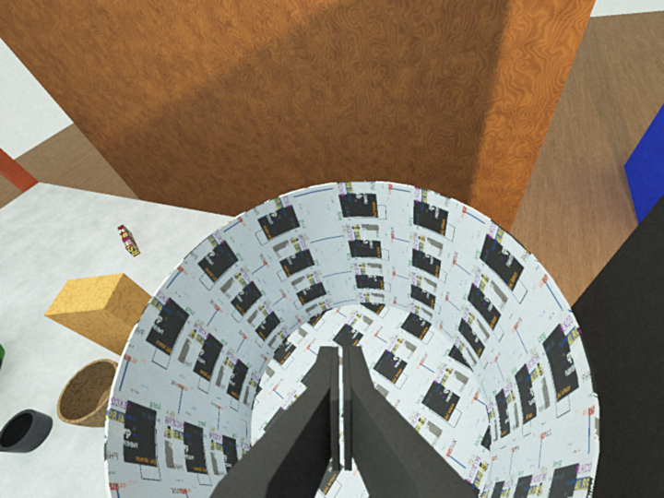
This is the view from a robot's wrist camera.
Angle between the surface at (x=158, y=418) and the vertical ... 0°
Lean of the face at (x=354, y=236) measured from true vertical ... 1°
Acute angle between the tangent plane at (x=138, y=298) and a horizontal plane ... 90°
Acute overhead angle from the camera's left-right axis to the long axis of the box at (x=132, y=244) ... 51°
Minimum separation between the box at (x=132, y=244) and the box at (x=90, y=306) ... 162mm
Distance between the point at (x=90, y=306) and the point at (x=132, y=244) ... 253mm
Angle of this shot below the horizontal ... 48°
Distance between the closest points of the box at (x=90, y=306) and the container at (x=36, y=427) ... 95mm
